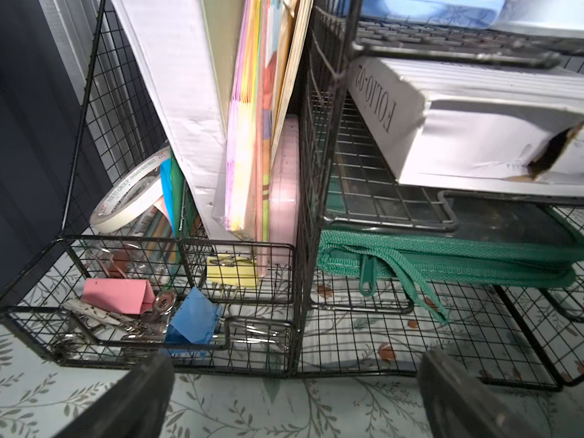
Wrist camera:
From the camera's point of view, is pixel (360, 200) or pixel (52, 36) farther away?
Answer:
pixel (52, 36)
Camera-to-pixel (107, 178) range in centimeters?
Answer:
40 centimeters
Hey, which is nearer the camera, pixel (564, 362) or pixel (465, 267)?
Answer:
pixel (465, 267)
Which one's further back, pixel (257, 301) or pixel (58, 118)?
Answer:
pixel (58, 118)
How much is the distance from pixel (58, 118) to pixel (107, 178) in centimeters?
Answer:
10 centimeters
